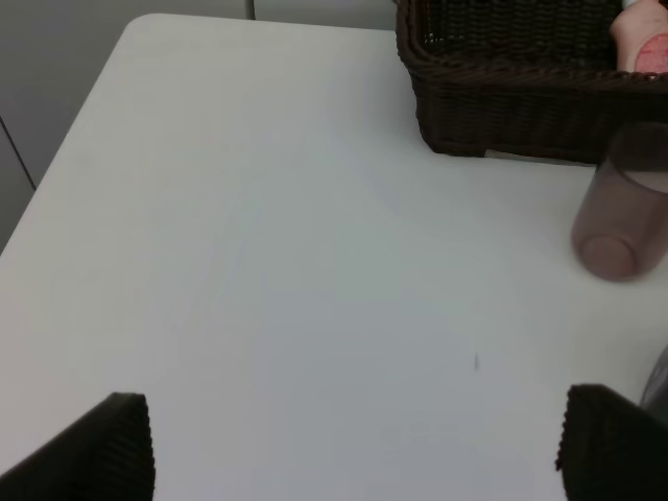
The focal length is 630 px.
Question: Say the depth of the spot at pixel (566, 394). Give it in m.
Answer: 0.403 metres.

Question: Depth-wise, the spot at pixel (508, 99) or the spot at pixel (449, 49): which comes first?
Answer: The spot at pixel (508, 99).

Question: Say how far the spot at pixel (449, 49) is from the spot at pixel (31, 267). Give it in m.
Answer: 0.417 metres.

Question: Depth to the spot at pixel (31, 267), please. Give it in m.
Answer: 0.452 metres.

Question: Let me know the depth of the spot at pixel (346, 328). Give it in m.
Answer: 0.429 metres.

